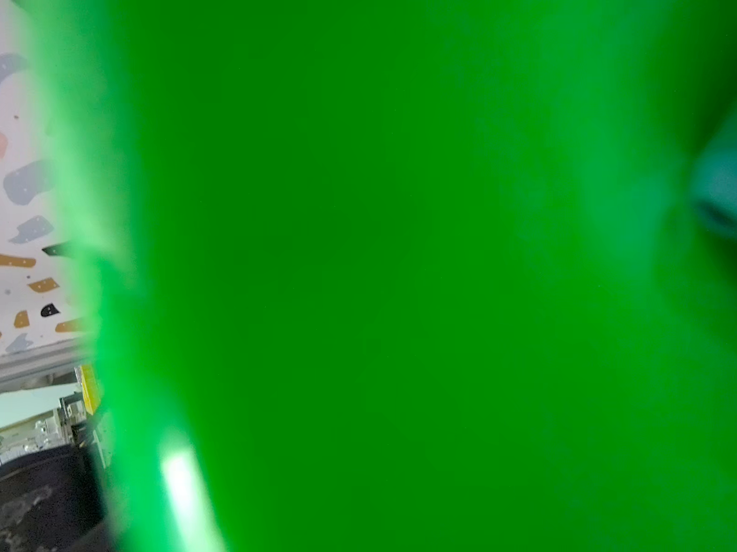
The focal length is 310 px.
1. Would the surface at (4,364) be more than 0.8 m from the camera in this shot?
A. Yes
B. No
B.
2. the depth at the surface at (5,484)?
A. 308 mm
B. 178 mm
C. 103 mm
B.
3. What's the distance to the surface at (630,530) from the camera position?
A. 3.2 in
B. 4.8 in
A.
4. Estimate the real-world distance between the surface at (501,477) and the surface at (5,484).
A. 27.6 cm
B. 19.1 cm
A.
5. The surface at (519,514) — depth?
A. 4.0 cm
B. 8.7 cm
B.
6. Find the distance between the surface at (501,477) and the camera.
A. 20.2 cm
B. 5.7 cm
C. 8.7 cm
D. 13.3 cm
C.
